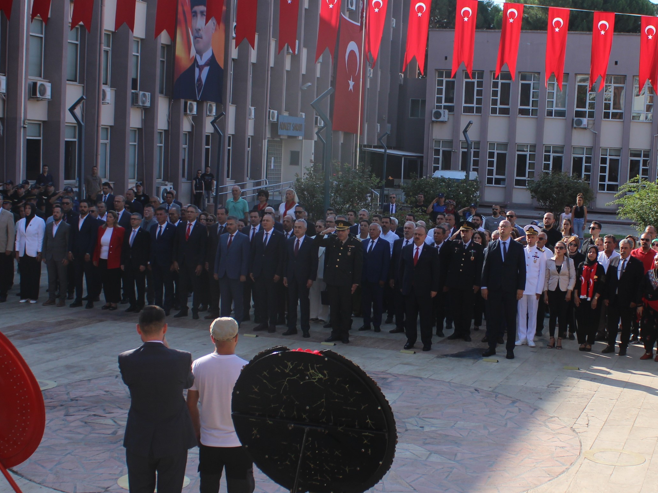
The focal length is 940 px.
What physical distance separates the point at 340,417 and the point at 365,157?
4875 centimetres

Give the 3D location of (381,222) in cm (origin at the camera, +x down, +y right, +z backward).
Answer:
(-40, 88, -1567)

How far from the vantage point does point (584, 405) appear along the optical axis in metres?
10.7

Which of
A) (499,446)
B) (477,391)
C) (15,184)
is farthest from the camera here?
(15,184)

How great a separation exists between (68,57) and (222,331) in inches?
1147

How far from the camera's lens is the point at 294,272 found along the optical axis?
1459 centimetres

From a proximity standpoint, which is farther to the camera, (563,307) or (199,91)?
(199,91)

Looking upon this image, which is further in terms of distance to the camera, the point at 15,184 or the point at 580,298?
the point at 15,184

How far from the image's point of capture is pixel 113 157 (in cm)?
3549

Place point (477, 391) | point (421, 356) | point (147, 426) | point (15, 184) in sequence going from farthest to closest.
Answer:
1. point (15, 184)
2. point (421, 356)
3. point (477, 391)
4. point (147, 426)

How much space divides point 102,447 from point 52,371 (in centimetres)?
340

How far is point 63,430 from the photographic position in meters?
9.40

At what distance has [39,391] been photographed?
5121 millimetres

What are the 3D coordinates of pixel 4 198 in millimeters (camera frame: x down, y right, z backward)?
(-1039, -7019, -21555)

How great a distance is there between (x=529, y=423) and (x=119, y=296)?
9.19 m

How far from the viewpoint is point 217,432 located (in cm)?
602

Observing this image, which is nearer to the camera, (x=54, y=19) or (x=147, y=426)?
(x=147, y=426)

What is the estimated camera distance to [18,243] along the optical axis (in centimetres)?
1718

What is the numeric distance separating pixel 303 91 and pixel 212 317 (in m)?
32.7

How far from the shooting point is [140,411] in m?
5.78

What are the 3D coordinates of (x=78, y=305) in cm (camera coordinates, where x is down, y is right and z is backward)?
(105, -436, -1712)

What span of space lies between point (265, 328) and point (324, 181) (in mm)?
9397

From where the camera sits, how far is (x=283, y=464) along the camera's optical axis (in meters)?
4.68
